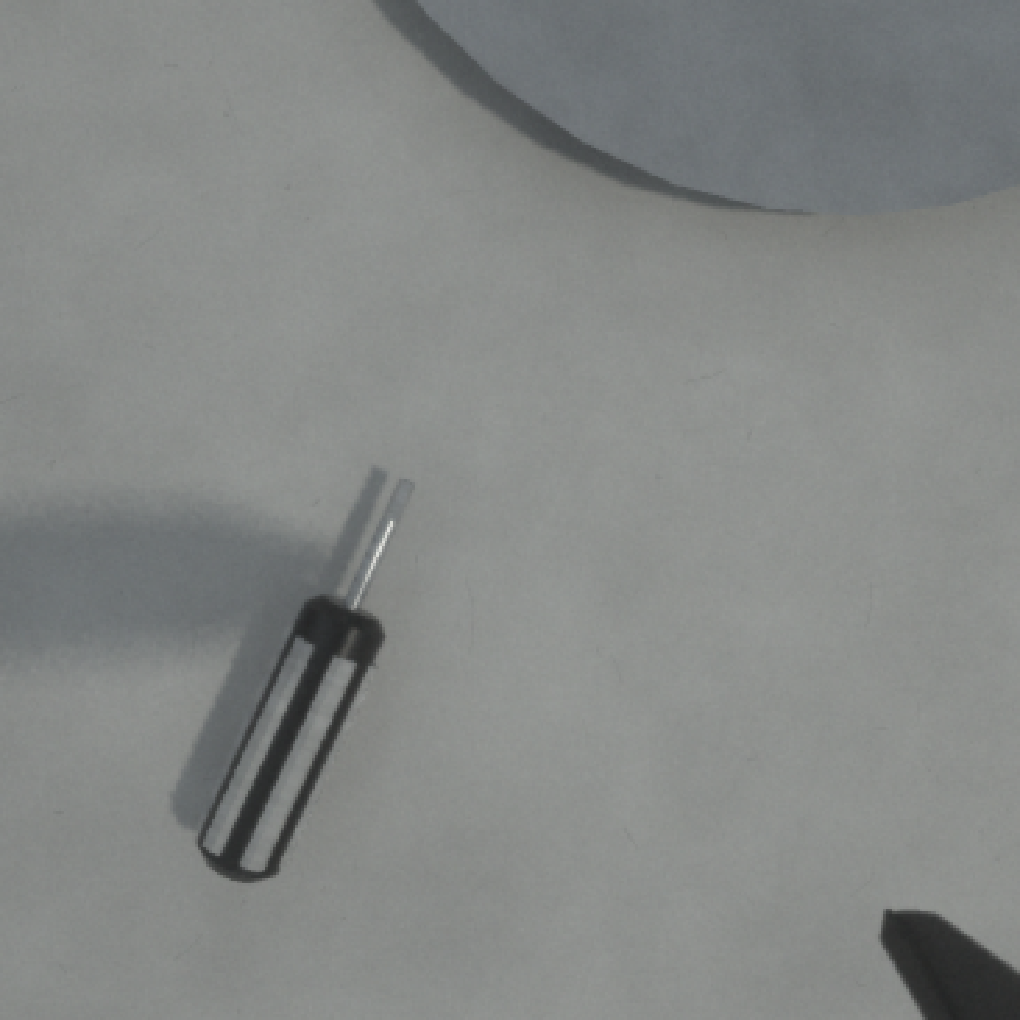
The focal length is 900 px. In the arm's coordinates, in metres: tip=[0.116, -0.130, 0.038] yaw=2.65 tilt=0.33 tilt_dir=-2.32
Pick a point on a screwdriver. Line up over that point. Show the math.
Screwdriver: at (296, 723)
Going straight down, the gripper lands at: (403, 701)
Error right in the image ~ -0.023 m
Error up in the image ~ 0.000 m
Image right, in the arm's axes = (cos(yaw), sin(yaw)) = (cos(2.65), sin(2.65)) = (-0.882, 0.472)
Image up, in the arm's axes = (-sin(yaw), cos(yaw)) = (-0.472, -0.882)
Move = error right * image right + error up * image up = -0.023 * (-0.882, 0.472) + 0.000 * (-0.472, -0.882) = (0.020, -0.011) m
New position = tip + move = (0.116, -0.130) + (0.020, -0.011) = (0.136, -0.141) m
Length of the move = sqrt(0.020**2 + (-0.011)**2) = 0.023 m
Lined up before moving (within 0.02 m)? 0.023 >= 0.02, so no
